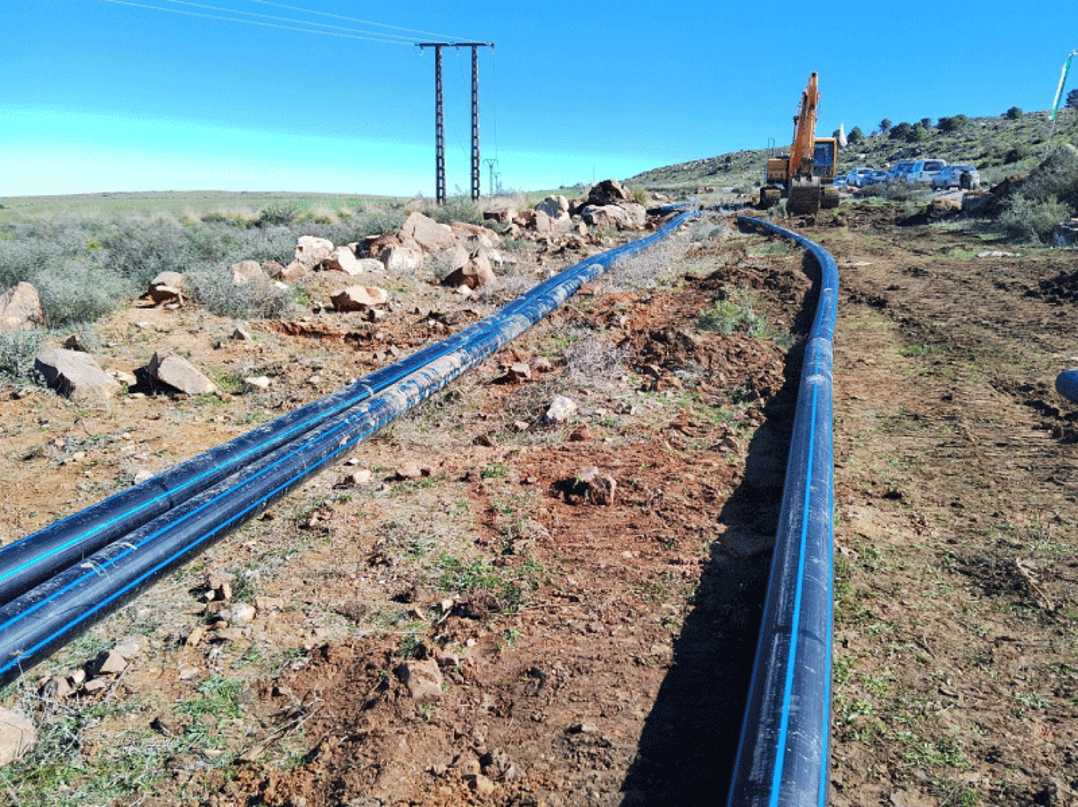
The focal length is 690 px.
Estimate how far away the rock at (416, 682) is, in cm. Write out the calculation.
Endpoints: (399, 679), (442, 679)
Actual span ≈ 17.5 cm
Span in pixels = 442 − 399 = 43 px
Distance from the camera = focal length × actual span ÷ span in pixels = 690 × 17.5 ÷ 43 = 280.8 cm
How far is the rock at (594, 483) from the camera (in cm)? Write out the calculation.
Endpoints: (572, 486), (616, 486)
Actual span ≈ 27.2 cm
Span in pixels = 616 − 572 = 44 px
Distance from the camera = focal length × actual span ÷ span in pixels = 690 × 27.2 ÷ 44 = 426.5 cm
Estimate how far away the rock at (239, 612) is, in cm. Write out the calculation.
Endpoints: (218, 614), (255, 614)
Actual span ≈ 17.2 cm
Span in pixels = 255 − 218 = 37 px
Distance from the camera = focal length × actual span ÷ span in pixels = 690 × 17.2 ÷ 37 = 320.8 cm
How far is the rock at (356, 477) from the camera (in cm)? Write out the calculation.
Endpoints: (337, 483), (371, 480)
Actual span ≈ 22.3 cm
Span in pixels = √((371 − 337)² + (483 − 480)²) = 34 px
Distance from the camera = focal length × actual span ÷ span in pixels = 690 × 22.3 ÷ 34 = 452.6 cm
